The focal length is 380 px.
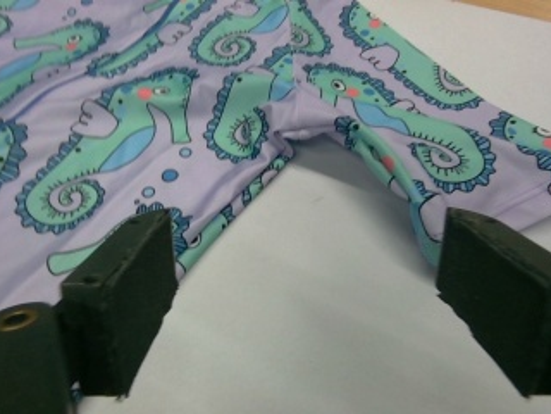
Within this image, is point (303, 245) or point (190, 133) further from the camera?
point (190, 133)

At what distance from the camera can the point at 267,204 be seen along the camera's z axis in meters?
0.179

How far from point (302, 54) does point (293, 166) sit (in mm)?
87

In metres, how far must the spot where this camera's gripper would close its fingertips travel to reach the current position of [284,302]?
0.050

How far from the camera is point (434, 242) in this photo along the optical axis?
14.6 cm

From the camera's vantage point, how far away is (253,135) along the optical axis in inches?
7.71

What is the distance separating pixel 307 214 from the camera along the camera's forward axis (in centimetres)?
17.5

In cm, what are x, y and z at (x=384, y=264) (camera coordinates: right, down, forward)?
(4.7, 2.5, 16.0)

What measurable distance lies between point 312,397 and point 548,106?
21.2 centimetres

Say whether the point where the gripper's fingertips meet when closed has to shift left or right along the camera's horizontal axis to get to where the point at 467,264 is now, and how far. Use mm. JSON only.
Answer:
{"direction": "right", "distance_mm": 35}

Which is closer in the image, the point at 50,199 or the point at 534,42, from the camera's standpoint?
the point at 50,199

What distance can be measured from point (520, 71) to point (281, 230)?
0.631ft

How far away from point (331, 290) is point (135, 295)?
3.81 inches

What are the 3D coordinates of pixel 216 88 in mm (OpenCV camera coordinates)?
(-33, -66, 209)

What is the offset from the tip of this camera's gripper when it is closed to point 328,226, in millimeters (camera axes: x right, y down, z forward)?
(15, 3, 59)

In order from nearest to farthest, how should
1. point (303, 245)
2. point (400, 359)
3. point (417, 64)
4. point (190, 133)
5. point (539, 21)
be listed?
1. point (400, 359)
2. point (303, 245)
3. point (190, 133)
4. point (417, 64)
5. point (539, 21)

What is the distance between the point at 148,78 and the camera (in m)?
0.228

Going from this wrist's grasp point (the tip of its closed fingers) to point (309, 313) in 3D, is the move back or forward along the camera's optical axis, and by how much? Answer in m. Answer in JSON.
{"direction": "forward", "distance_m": 0.036}

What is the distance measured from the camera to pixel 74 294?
0.062 meters

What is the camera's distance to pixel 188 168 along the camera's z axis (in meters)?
0.190

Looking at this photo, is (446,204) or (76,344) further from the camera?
(446,204)

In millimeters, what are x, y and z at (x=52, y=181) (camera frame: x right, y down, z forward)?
(-111, -12, 186)

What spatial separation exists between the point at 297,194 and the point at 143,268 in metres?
0.114

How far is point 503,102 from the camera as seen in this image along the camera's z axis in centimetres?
21.9

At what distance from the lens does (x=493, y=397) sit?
0.130 meters

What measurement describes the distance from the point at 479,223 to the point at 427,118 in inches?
4.79

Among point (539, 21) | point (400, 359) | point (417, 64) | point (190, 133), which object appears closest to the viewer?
point (400, 359)
